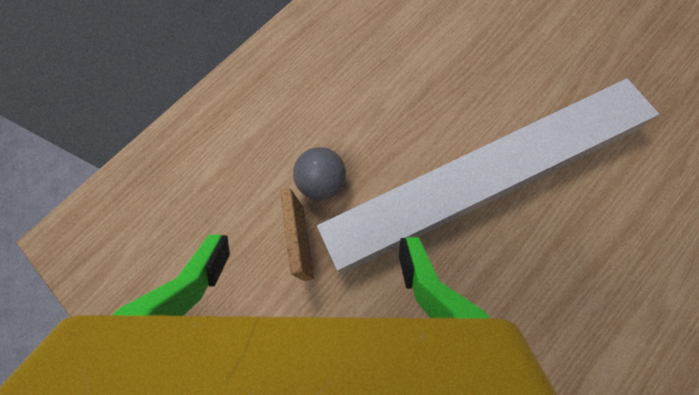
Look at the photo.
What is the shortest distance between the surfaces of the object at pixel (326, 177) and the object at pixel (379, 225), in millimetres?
17
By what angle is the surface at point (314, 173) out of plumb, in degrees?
69
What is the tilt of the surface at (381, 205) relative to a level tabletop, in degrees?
0
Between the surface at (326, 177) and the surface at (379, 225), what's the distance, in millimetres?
50
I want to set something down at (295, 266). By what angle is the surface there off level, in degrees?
0
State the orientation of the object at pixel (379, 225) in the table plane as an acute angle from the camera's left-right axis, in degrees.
25
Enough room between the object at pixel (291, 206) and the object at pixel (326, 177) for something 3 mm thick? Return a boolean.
True
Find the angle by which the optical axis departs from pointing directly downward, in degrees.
19
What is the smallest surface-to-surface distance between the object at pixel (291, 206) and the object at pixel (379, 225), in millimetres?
11
